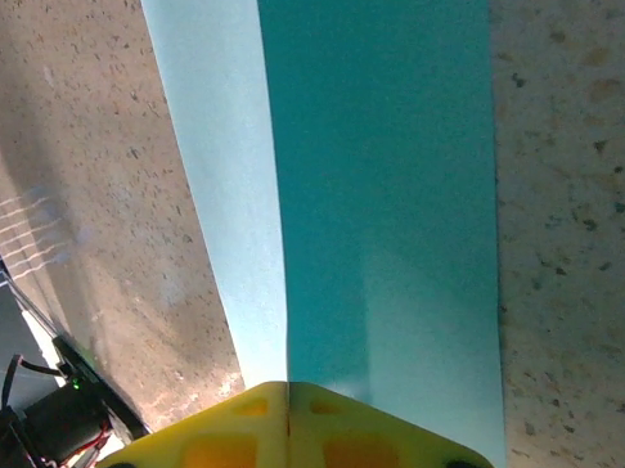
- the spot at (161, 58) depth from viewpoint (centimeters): 14.3
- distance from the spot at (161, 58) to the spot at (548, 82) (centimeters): 10.9
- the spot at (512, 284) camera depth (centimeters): 9.4
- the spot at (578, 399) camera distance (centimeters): 9.5
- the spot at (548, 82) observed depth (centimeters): 7.4
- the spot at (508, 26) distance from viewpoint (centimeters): 7.4
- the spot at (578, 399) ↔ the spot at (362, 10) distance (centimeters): 8.0
